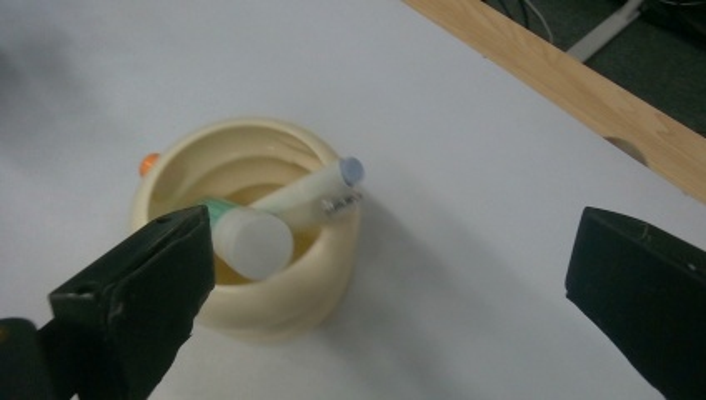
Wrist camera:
width across the white cap at column 250, row 242 (m): 0.03
straight-line distance the white pen at column 308, row 190 to the cup at column 283, row 295 (m): 0.04
